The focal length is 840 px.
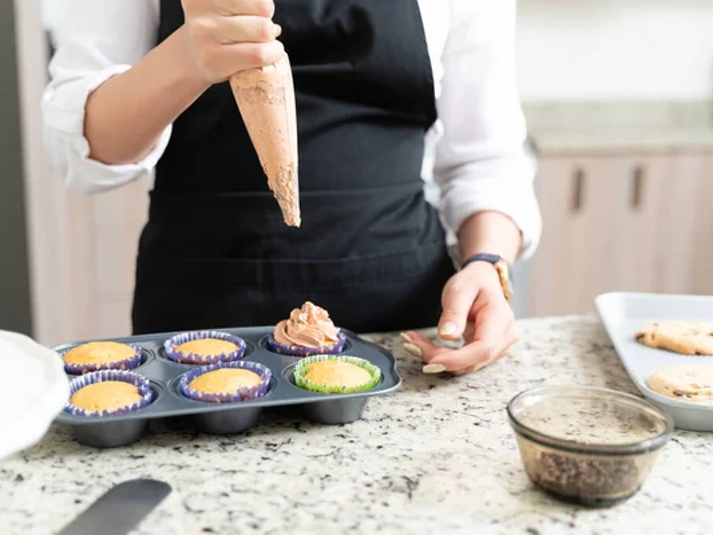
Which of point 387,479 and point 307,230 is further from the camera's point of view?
point 307,230

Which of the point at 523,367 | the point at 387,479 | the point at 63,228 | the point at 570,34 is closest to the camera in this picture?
the point at 387,479

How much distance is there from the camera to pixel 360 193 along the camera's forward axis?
118 cm

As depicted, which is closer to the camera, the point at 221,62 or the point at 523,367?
the point at 221,62

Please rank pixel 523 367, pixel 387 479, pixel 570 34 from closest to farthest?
pixel 387 479 < pixel 523 367 < pixel 570 34

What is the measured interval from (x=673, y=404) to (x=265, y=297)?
0.55 metres

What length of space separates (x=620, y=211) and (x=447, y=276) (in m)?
1.61

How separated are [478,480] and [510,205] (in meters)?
0.61

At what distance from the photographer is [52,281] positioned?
99.6 inches

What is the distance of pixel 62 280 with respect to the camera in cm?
254

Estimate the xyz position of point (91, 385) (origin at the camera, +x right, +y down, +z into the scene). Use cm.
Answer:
(-25, 11, 78)

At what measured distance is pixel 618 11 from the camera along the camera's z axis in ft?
10.2

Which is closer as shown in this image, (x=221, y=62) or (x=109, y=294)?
(x=221, y=62)

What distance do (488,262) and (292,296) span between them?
0.88ft

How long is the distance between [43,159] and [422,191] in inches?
60.5

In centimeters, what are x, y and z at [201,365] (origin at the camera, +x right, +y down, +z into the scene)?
(-16, 10, 87)

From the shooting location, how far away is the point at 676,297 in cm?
118

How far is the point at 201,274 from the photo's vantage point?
3.82ft

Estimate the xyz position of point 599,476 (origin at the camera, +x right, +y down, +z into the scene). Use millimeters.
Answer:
(187, 161, 648)

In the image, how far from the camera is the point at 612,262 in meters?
2.77

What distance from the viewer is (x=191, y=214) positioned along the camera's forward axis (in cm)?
116

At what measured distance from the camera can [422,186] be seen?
4.25 feet

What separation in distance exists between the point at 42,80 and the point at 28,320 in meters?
0.79
